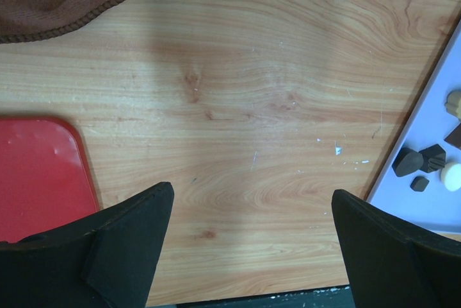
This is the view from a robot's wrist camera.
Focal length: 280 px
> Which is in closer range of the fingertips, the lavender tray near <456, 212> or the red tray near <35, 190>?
The red tray.
